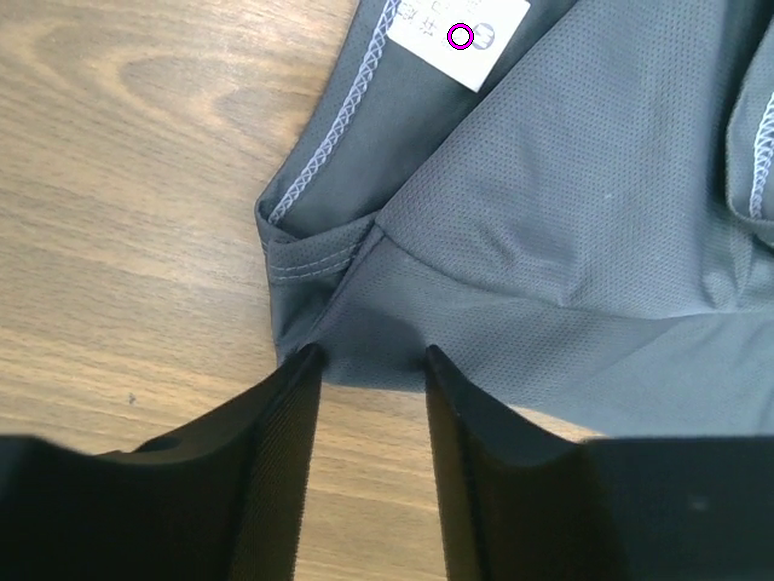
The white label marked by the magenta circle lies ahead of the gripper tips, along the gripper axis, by 58 millimeters.
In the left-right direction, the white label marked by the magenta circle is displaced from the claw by 26 millimeters to the right.
